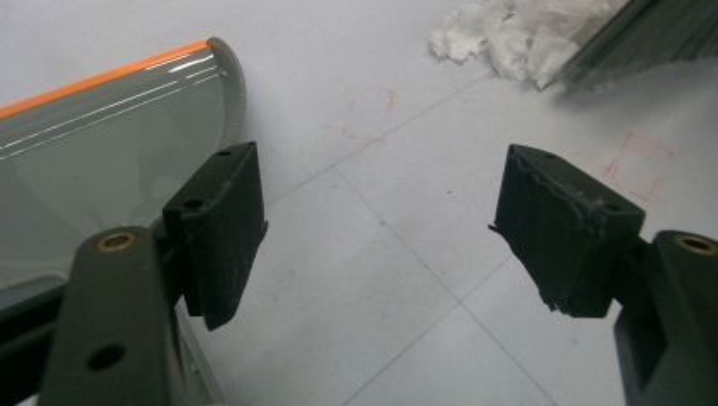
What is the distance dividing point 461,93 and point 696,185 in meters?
0.133

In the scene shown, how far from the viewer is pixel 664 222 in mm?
179

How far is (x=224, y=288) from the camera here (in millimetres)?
81

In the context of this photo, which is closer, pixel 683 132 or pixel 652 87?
pixel 683 132

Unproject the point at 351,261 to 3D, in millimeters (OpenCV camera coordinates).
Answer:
(-3, 27, 165)

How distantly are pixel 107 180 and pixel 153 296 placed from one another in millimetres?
158

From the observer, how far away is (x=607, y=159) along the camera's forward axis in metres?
0.199

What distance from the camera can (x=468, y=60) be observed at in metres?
0.242

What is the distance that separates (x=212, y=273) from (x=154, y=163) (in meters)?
0.141

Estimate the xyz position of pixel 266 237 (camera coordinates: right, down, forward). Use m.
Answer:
(-0.042, 0.016, 0.170)

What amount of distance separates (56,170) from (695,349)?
0.809 feet

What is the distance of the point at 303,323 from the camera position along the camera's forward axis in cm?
14.9

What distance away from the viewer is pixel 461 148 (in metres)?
0.201

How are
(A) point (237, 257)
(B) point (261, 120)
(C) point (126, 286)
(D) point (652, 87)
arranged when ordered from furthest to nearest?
(D) point (652, 87)
(B) point (261, 120)
(A) point (237, 257)
(C) point (126, 286)

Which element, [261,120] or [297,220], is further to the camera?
[261,120]

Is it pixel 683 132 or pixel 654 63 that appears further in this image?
pixel 654 63

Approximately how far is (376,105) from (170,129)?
11.8cm

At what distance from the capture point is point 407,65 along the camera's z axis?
0.239 meters

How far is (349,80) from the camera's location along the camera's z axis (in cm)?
23.0

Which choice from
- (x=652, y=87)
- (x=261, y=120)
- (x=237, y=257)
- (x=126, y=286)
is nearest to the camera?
(x=126, y=286)

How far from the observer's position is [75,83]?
217 mm

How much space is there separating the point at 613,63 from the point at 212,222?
24.4cm

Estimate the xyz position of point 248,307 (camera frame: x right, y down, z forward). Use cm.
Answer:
(-4.5, 4.4, 15.2)
